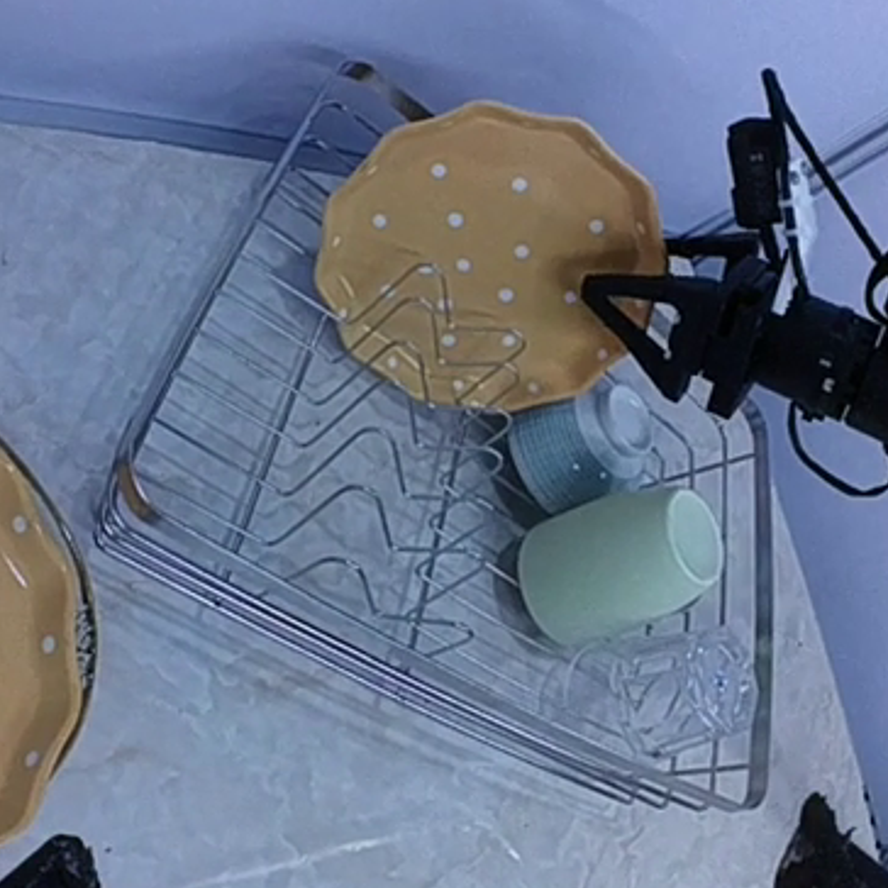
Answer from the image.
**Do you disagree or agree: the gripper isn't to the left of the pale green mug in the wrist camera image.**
disagree

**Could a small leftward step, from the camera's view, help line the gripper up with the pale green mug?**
no

